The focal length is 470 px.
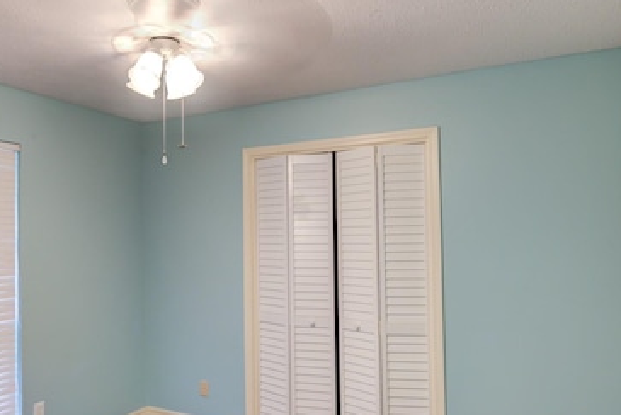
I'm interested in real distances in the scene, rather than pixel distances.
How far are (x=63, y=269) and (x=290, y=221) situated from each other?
1.57m

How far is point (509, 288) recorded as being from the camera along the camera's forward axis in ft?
9.06

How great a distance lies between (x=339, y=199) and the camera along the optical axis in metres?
3.15

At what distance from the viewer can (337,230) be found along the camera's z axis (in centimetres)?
315

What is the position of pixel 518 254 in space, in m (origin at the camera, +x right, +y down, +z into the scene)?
(1.09, 0.26, 2.76)

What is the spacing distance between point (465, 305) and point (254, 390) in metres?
1.54

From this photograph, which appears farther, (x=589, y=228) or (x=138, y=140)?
(x=138, y=140)

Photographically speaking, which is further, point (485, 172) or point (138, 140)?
point (138, 140)

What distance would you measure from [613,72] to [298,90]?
163 centimetres

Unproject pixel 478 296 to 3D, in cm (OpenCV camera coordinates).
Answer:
(91, 51, 281)

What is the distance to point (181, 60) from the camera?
182 centimetres

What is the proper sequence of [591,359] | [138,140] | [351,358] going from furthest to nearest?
[138,140]
[351,358]
[591,359]

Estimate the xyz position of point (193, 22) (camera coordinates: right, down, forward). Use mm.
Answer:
(-513, -787, 1966)

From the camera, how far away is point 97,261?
3.18m

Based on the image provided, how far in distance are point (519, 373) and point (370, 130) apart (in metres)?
1.61

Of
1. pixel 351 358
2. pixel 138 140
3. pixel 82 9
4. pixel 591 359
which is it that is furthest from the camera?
pixel 138 140

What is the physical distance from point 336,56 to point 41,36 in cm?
143

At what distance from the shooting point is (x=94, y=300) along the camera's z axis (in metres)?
3.12

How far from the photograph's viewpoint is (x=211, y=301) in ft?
11.2

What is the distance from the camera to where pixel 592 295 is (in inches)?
103

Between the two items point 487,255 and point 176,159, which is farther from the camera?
point 176,159

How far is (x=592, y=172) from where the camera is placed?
2.64 meters

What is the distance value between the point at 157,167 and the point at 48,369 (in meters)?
1.69
